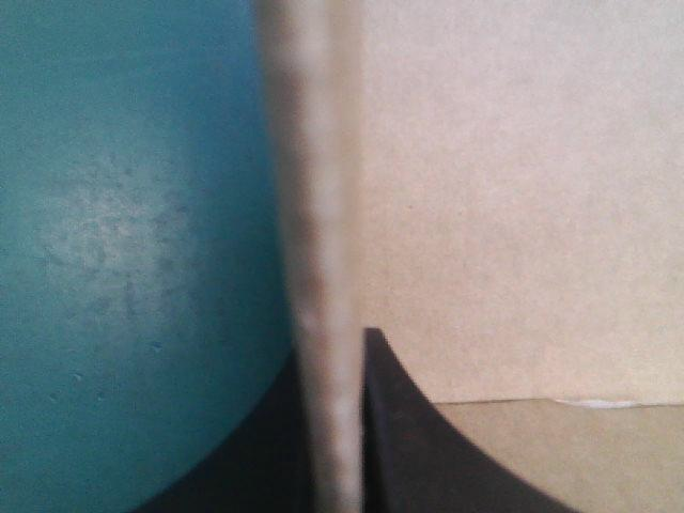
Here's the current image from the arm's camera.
- Give me the depth of point (381,410). Measure in inches.
- Roughly 3 in.
- Give me the depth of point (143,478). Measure in inches.
- Roughly 7 in.
- Give me the depth of point (535,286). Measure in inches.
- Roughly 7 in.
- Give me the depth of point (36,170). Measure in inches.
- Roughly 7 in.
- Give me the depth of point (96,67). Measure in inches.
- Roughly 6 in.
